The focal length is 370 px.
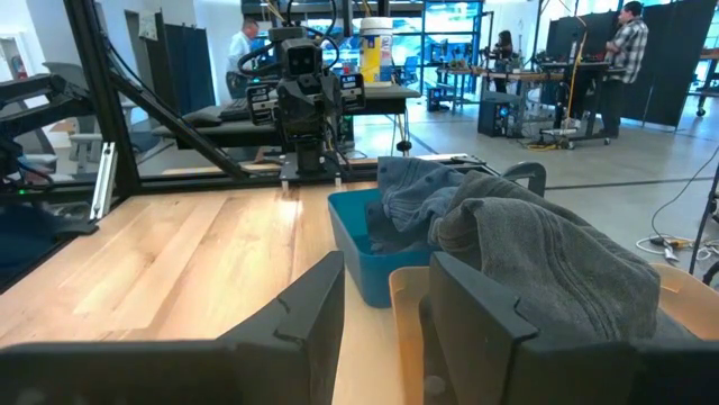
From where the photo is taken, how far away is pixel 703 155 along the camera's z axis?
12.627 feet

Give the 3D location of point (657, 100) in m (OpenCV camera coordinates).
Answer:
(3.853, -1.334, 4.610)

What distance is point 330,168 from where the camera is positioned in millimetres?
773

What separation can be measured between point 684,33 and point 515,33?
6.194 feet

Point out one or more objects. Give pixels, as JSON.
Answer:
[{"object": "grey hat", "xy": [551, 259]}]

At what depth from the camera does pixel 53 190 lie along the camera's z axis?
72.0 centimetres

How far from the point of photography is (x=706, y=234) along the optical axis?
2.273m

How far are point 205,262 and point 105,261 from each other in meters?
0.138

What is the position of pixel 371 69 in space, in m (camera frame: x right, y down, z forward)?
(0.046, -0.435, 1.165)

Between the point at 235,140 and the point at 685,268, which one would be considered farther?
the point at 685,268

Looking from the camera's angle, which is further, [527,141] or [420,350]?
[527,141]

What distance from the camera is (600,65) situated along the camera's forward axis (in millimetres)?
4026

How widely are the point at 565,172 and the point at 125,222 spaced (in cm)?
384.6

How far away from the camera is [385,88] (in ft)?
3.777

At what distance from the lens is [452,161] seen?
83.9 centimetres

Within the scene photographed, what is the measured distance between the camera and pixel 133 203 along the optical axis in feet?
2.242

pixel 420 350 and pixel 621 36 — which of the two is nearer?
pixel 420 350

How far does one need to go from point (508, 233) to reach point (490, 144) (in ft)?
15.052
